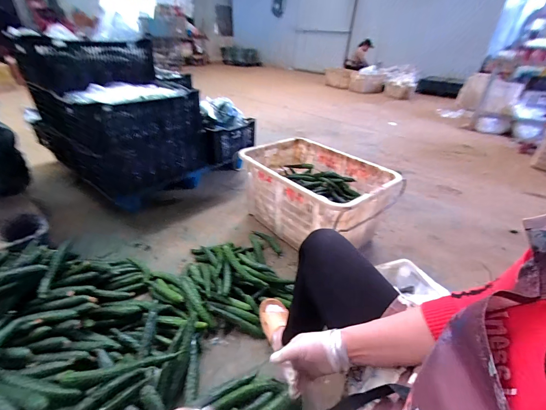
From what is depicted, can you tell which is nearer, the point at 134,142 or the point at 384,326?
the point at 384,326

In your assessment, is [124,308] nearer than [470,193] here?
Yes

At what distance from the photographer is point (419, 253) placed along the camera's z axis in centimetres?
125.0

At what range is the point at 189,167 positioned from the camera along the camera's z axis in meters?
1.507

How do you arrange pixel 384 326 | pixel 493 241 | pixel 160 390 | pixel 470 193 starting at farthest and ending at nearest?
pixel 470 193
pixel 493 241
pixel 160 390
pixel 384 326

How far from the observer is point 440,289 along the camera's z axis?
87.7cm

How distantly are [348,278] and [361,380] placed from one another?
20.6 cm

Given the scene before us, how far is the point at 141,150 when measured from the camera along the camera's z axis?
4.165ft

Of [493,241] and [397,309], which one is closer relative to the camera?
[397,309]

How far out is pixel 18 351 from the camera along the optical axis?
0.714 m

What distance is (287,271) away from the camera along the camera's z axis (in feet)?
3.676

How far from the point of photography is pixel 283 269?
1131mm

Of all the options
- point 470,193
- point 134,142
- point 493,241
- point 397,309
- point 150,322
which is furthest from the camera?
point 470,193

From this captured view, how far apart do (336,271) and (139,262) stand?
88.0 cm

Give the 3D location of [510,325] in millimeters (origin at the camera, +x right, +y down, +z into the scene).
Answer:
(183, 93, 206)

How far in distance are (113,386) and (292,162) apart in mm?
1217

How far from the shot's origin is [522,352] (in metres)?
0.187

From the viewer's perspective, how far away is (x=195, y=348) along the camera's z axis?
80.5 cm

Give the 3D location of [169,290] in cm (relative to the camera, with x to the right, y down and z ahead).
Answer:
(-37.0, 30.6, 95.3)

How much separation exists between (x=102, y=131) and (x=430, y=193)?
1827 millimetres

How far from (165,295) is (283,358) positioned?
0.648 meters

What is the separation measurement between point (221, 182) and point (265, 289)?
35.86 inches

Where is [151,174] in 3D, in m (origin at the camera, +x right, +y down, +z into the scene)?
(-0.618, -0.155, 1.351)
